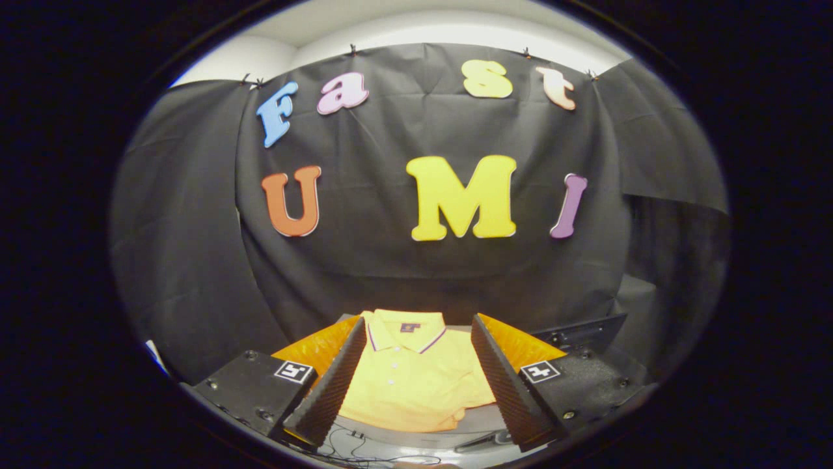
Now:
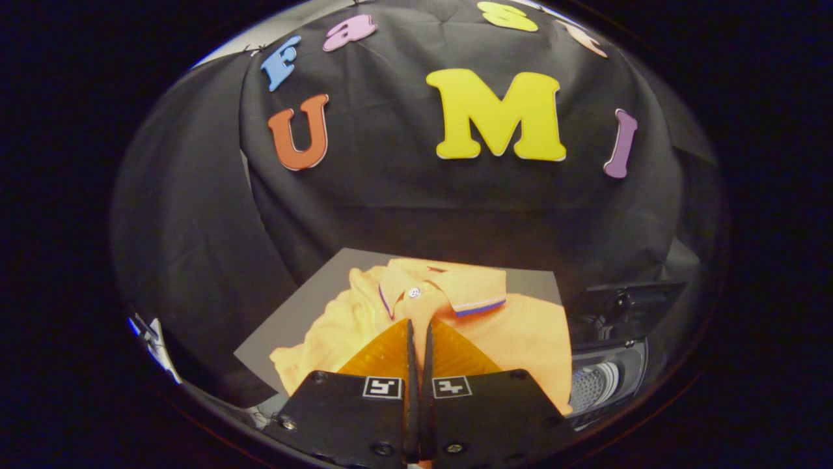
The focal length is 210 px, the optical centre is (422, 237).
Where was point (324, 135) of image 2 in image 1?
[316, 208]
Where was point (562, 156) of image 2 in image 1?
[512, 232]
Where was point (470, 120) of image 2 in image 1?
[439, 207]
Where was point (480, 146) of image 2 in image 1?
[446, 229]
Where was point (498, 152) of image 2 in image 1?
[460, 234]
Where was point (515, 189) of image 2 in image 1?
[474, 261]
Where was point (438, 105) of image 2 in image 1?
[415, 193]
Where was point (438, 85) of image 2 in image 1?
[416, 174]
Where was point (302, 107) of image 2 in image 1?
[296, 175]
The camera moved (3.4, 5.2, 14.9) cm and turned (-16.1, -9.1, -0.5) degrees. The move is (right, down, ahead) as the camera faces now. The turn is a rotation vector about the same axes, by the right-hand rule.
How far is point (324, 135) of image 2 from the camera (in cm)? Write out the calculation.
In image 1: (316, 208)
Lens distortion: too large to triangulate
Depth ~ 53.4 cm
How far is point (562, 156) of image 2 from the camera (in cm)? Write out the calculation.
In image 1: (512, 232)
Lens distortion: too large to triangulate
Depth ~ 44.5 cm
